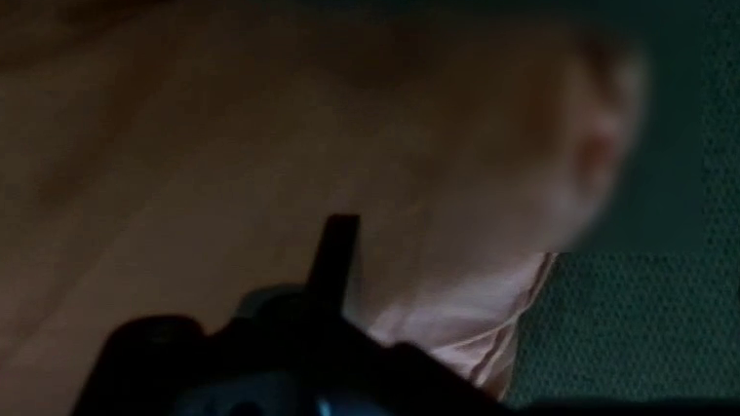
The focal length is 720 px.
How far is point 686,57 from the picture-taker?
0.843 feet

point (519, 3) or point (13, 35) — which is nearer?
point (13, 35)

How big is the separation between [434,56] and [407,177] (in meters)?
0.03

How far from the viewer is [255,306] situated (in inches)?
4.67

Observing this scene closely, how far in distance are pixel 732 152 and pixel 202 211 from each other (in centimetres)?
18.9

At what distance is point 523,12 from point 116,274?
0.19 metres

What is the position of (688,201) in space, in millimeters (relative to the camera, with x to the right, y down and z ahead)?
(117, -2, 256)

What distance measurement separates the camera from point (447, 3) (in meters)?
0.30

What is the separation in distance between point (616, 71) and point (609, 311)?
11.3 centimetres

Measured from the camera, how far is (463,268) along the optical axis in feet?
0.59

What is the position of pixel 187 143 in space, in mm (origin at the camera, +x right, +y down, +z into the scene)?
(-43, -15, 172)

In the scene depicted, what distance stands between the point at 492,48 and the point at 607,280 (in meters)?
0.13

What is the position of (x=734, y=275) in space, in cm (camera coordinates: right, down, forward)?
(13.0, 2.4, 24.9)

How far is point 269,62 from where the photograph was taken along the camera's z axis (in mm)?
174

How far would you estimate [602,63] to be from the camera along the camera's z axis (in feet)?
0.60

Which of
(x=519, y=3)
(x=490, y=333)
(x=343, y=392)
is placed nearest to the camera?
(x=343, y=392)

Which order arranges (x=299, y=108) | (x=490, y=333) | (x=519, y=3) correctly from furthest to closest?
1. (x=519, y=3)
2. (x=490, y=333)
3. (x=299, y=108)

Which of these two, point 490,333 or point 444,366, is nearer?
point 444,366

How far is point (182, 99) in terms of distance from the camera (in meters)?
0.17

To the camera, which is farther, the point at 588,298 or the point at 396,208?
the point at 588,298

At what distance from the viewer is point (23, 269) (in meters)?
0.18

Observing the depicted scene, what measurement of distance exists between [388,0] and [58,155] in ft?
0.57

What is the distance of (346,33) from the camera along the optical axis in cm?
17.8
